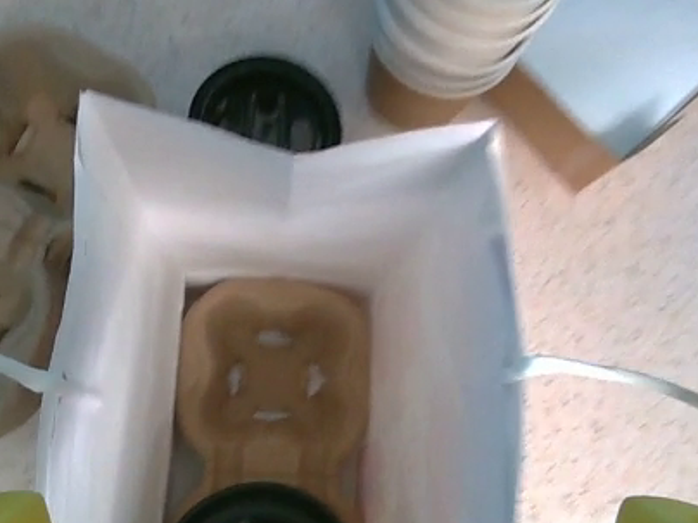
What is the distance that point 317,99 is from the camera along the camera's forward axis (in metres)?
0.40

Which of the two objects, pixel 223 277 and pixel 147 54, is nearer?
pixel 223 277

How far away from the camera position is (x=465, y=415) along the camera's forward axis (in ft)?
0.66

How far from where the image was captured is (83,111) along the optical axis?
0.540 ft

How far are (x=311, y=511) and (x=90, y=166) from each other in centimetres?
18.1

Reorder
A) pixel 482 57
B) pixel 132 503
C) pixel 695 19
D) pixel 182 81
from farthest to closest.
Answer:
pixel 695 19
pixel 182 81
pixel 482 57
pixel 132 503

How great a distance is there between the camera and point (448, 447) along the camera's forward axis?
0.22m

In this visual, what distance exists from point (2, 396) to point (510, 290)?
0.831 ft

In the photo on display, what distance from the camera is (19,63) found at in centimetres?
35.1

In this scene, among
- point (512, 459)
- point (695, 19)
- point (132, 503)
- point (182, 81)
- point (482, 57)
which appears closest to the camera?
point (512, 459)

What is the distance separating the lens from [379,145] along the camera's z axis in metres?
0.18

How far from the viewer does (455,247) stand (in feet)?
0.70

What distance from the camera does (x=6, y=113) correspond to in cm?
35.7

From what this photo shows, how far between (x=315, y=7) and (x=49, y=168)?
0.719ft

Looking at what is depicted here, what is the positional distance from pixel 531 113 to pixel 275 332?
0.22 metres

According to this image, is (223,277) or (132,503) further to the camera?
(223,277)

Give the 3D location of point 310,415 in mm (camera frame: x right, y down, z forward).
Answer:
(-23, 92, 398)

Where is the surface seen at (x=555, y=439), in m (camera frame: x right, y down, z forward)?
(0.131, 0.113, 0.429)

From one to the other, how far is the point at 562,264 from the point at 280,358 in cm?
20.0

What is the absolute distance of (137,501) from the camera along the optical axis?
260 millimetres

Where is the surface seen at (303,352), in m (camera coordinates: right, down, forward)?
(-0.028, 0.056, 0.410)

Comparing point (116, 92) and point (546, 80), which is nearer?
point (116, 92)

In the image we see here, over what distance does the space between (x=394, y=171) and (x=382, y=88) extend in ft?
0.79
